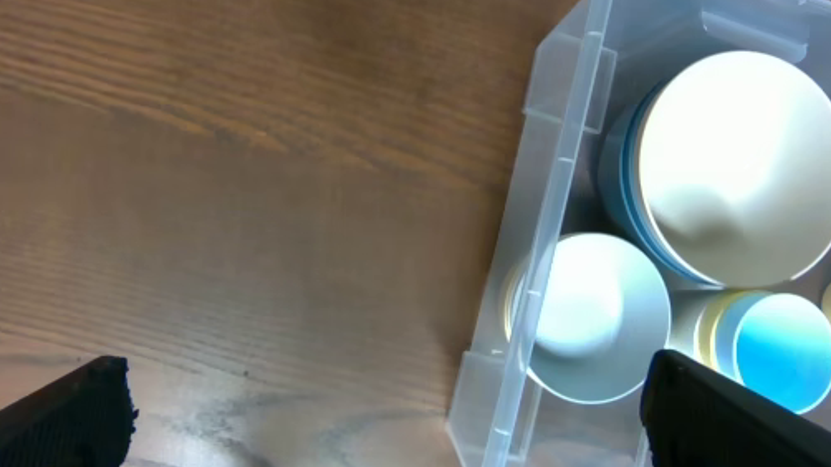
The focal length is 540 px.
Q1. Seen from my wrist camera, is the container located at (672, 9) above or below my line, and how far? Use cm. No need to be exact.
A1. up 2

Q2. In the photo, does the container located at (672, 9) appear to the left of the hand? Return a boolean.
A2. False

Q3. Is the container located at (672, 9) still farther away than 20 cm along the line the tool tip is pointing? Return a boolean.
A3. True

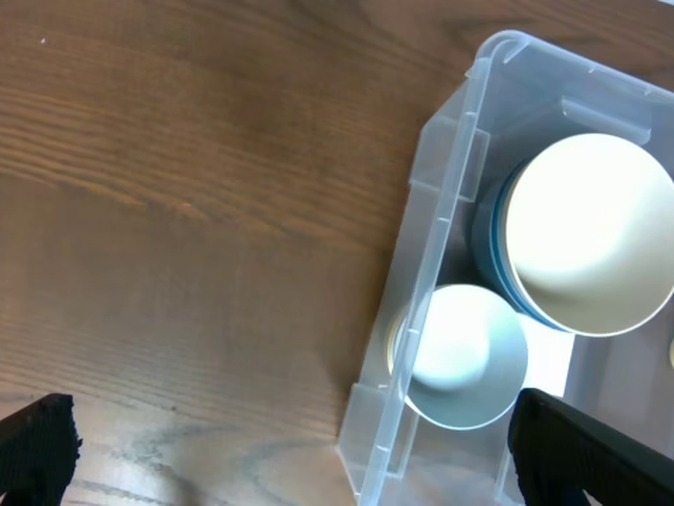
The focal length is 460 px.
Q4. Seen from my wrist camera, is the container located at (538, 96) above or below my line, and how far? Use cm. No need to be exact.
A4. up 2

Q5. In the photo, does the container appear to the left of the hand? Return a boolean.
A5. False

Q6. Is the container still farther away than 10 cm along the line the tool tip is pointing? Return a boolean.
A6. True

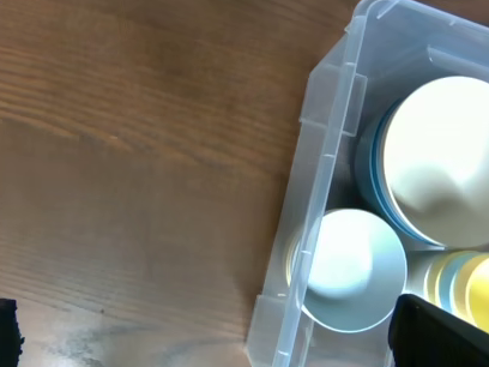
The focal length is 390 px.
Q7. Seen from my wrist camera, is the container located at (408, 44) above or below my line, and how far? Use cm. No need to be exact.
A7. up 2

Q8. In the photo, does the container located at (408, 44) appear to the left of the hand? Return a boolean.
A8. False

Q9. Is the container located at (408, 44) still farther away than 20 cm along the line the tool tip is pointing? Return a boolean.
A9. True

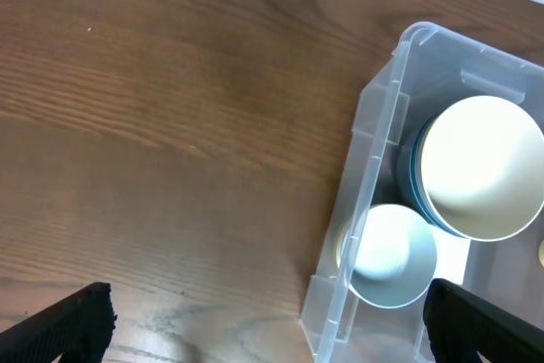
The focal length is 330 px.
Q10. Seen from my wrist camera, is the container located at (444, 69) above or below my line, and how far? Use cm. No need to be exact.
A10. up 2

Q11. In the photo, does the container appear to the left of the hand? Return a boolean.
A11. False

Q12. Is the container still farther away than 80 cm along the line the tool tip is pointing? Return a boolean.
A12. False

